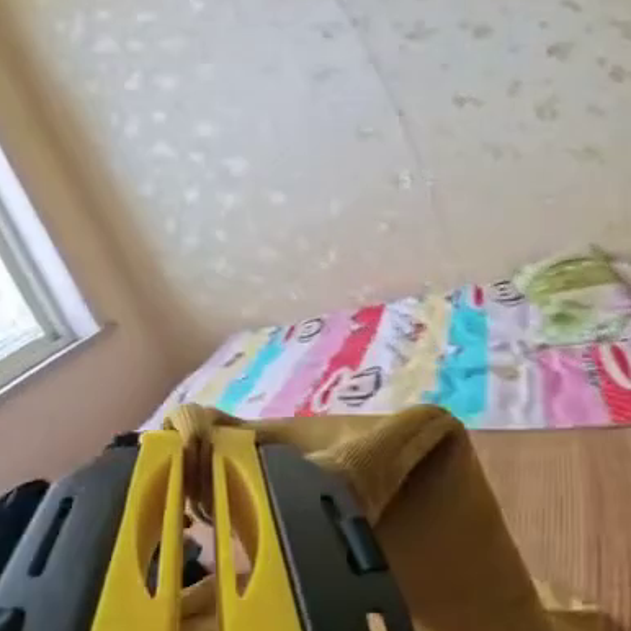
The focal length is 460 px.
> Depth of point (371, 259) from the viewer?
Roughly 1.94 meters
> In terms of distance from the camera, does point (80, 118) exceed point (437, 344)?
Yep
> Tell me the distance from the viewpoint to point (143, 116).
Roughly 2.02 meters
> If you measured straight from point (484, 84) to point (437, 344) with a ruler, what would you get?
Roughly 0.93 meters
